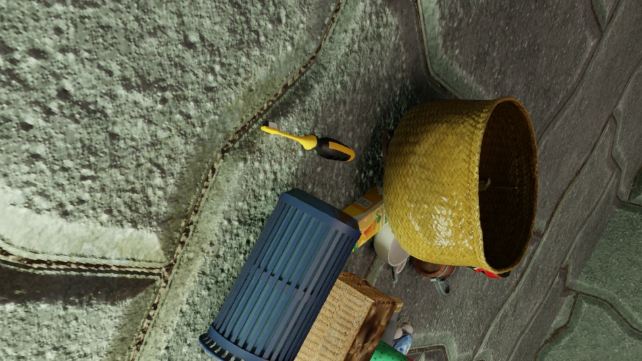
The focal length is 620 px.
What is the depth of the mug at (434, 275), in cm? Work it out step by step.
Edges: (411, 260), (454, 268)
Actual size ≈ 9.7 cm
Size in pixels = √((454 - 411)² + (268 - 260)²) = 44 px
Depth = focal length · actual size / size in pixels = 620 · 9.7 / 44 = 136.7 cm
